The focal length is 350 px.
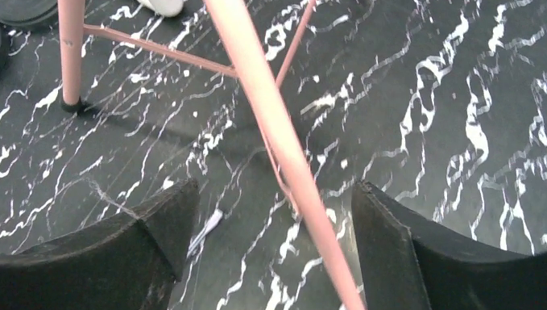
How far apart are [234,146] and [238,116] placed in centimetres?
3.1

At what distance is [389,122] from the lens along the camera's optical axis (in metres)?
0.322

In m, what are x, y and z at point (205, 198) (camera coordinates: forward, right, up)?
(0.330, -0.063, -0.041)

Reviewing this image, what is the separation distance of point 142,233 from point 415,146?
27.3 centimetres

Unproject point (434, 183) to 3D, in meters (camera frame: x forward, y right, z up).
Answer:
(0.301, 0.142, -0.025)

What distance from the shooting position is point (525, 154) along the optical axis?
0.295 meters

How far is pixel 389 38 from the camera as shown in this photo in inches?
13.61

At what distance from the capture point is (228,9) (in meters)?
0.123

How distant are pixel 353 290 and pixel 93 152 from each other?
0.931ft

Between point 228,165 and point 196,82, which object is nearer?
point 228,165

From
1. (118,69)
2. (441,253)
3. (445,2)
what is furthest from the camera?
(118,69)

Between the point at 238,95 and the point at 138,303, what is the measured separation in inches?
10.91

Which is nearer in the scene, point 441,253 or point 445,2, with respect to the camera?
point 441,253

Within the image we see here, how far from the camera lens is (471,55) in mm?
328

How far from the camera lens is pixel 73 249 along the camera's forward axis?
0.075 m

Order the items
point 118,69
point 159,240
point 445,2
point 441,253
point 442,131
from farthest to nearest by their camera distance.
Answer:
point 118,69, point 445,2, point 442,131, point 159,240, point 441,253

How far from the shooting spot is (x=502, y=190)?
0.953ft

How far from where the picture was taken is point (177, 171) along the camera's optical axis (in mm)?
341

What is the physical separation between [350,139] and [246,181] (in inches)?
4.09

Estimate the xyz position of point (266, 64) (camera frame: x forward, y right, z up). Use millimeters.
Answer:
(139, -3, 36)

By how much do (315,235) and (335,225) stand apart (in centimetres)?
11.6

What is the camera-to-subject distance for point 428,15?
34.6 centimetres
